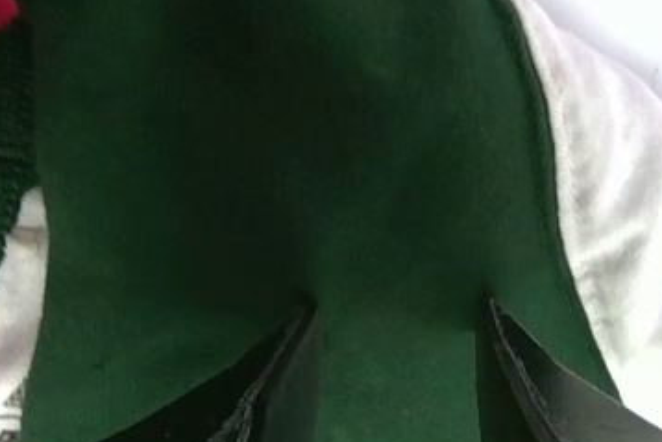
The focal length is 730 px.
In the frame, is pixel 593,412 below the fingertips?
Yep.
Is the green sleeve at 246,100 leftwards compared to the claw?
Yep.
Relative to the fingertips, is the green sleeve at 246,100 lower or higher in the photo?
Higher.
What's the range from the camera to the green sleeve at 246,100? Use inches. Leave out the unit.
5
